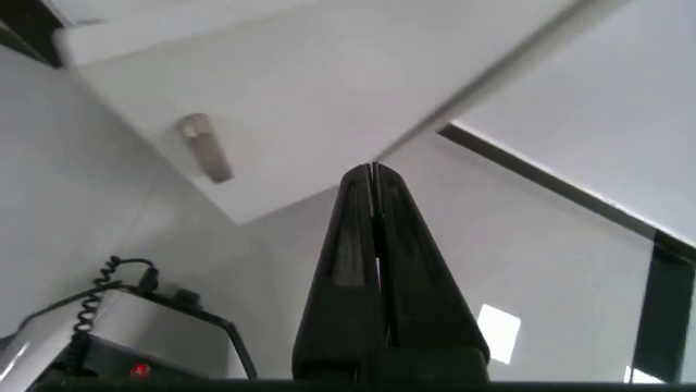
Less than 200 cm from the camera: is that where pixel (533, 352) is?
yes
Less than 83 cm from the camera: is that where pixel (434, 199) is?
no
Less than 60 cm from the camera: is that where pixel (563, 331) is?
no
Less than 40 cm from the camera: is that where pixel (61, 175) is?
no
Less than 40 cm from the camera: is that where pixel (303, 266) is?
no
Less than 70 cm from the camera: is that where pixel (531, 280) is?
no
